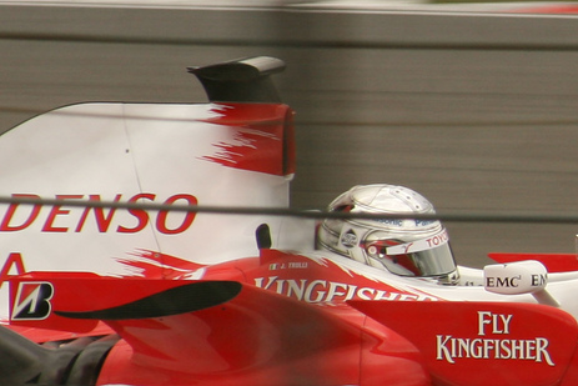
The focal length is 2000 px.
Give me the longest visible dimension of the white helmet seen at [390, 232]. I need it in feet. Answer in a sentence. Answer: That's around 1.0 feet.
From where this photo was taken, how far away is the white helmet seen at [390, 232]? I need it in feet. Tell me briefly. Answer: 15.0 feet from the camera.
